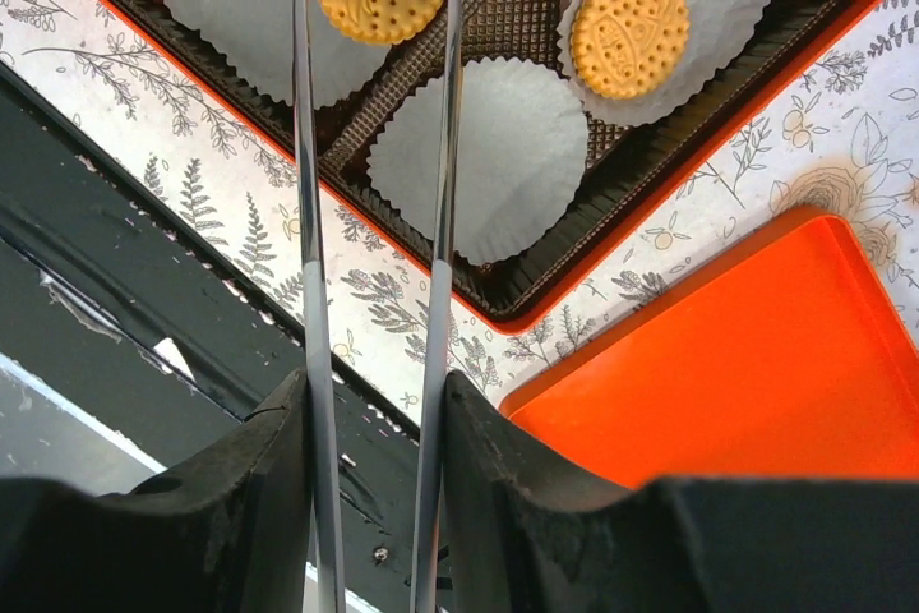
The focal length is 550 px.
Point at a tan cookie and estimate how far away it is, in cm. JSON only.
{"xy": [631, 32], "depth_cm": 22.6}
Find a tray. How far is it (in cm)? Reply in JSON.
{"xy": [511, 290], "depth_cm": 25.5}
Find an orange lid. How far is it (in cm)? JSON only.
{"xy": [751, 379], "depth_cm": 31.8}
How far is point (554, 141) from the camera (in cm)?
24.8
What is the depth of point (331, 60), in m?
0.232
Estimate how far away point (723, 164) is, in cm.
26.7
